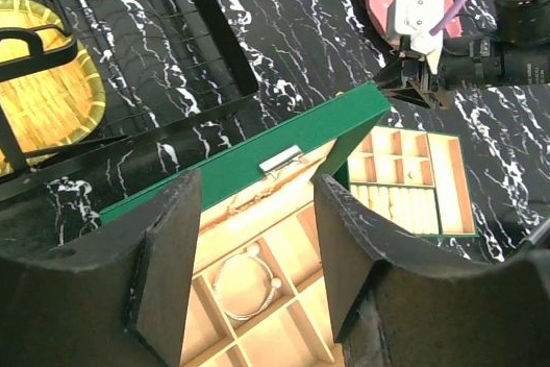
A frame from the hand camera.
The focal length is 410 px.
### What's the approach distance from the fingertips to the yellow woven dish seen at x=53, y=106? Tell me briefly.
Roughly 0.20 metres ahead of the tips.

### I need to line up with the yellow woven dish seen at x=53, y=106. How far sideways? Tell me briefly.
Best guess: 0.21 metres left.

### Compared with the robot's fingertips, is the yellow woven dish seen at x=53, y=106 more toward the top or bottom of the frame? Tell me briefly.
The yellow woven dish seen at x=53, y=106 is nearer the top of the frame than the robot's fingertips.

